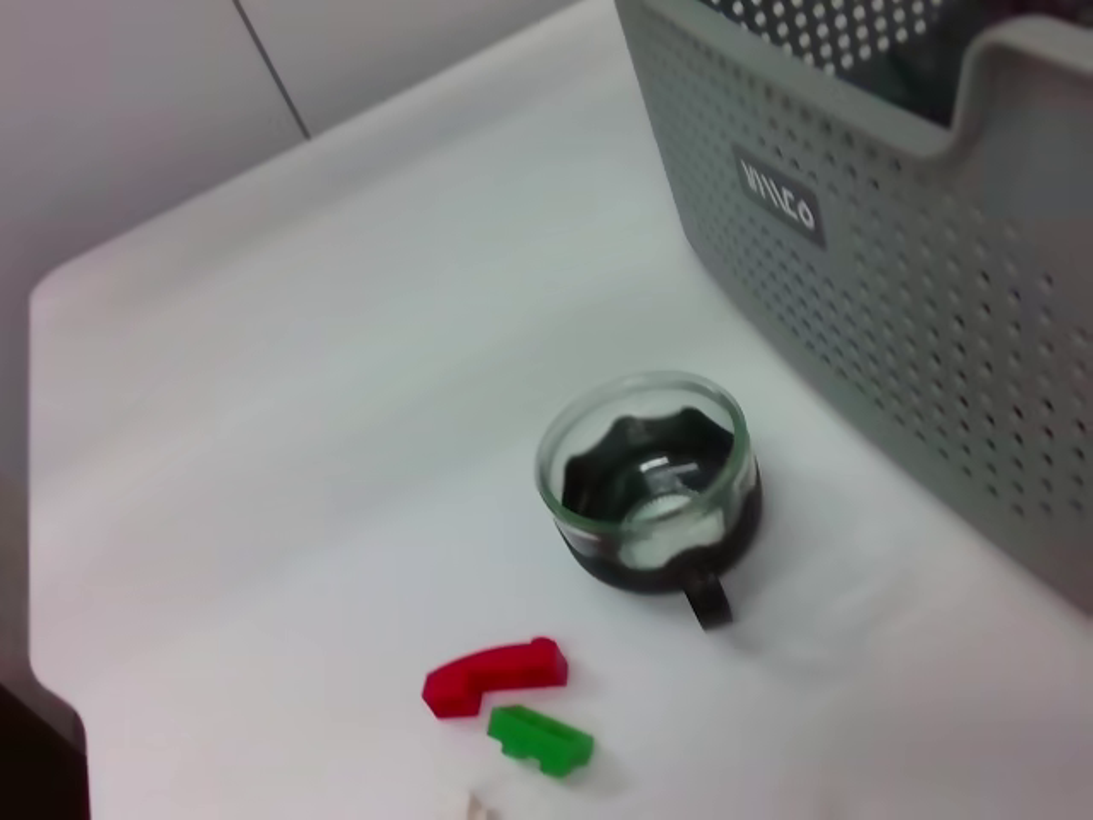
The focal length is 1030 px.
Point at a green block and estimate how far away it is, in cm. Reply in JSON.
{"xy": [525, 733], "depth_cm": 33.2}
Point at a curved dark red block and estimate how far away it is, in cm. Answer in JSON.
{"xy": [533, 665], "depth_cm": 35.1}
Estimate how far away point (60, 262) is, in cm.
83.0
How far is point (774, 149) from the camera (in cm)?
32.8
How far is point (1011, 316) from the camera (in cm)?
25.6
